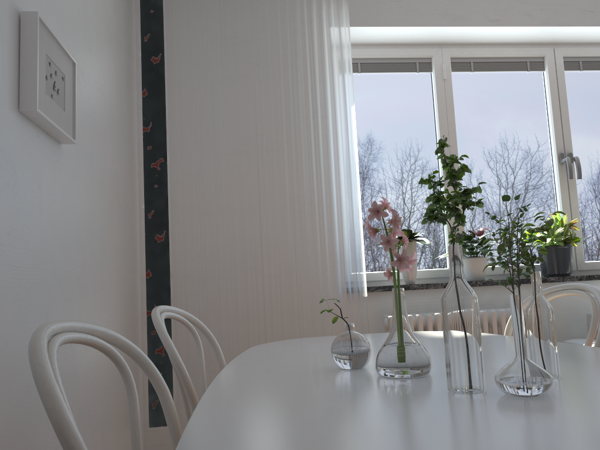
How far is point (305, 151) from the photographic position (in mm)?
2843

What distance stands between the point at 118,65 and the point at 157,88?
0.44 meters

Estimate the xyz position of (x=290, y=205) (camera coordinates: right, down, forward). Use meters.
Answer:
(-0.05, -0.15, 2.80)

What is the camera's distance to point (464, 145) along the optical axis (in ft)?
10.8

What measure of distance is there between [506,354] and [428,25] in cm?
243

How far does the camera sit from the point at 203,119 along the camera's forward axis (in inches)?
110

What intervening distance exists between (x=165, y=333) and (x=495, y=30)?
285 cm

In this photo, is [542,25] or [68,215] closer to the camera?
[68,215]

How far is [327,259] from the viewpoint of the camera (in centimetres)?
280

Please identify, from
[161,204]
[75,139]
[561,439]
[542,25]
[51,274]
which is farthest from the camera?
[542,25]

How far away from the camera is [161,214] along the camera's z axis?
283cm

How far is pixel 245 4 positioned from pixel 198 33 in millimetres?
306

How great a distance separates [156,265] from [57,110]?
140 centimetres

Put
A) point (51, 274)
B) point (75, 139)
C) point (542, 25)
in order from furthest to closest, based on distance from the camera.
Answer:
point (542, 25)
point (75, 139)
point (51, 274)

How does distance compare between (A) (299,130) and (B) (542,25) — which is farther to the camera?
(B) (542,25)

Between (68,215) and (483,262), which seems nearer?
(68,215)

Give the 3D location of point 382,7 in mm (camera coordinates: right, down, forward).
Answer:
(489, -1337, 3064)

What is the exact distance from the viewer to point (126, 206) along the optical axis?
2.51m

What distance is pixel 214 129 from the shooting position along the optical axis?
280 centimetres

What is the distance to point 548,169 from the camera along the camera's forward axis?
131 inches

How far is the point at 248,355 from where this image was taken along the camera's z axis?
141 centimetres

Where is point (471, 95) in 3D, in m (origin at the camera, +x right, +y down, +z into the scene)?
(1.10, -0.89, 3.33)

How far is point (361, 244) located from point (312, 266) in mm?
296
